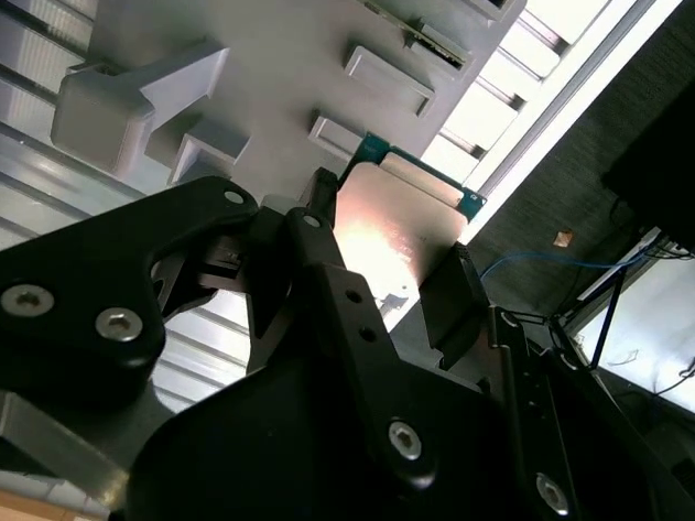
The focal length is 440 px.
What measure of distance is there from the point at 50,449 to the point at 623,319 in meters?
1.502

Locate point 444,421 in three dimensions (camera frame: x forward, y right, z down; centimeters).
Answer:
(7.9, 1.8, 2.9)

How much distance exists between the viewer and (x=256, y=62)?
0.268m

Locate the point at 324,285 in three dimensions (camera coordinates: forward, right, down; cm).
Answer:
(8.7, -0.5, 0.5)

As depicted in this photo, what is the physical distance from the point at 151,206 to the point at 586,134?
4.140ft

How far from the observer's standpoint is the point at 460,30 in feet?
0.842

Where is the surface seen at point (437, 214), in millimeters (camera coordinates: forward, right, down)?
(146, 30, -15)

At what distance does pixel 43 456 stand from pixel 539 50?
12.12 inches

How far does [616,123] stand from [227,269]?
1277mm

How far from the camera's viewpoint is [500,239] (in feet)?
4.254

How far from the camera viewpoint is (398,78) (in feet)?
0.862

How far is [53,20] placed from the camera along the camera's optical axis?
0.862 ft

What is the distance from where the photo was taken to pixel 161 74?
185 millimetres

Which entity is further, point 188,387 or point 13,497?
point 13,497

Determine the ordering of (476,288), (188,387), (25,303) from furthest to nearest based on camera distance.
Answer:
(188,387) → (476,288) → (25,303)

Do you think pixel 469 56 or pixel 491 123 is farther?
pixel 491 123

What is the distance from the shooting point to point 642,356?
136.9cm

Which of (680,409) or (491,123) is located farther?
(680,409)

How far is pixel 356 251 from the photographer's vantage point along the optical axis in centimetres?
14.9

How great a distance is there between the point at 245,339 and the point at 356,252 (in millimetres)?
281

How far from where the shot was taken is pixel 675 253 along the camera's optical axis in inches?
43.50

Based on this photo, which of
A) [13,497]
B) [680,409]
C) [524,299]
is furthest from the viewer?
[680,409]

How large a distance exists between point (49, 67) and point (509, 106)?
0.302 metres
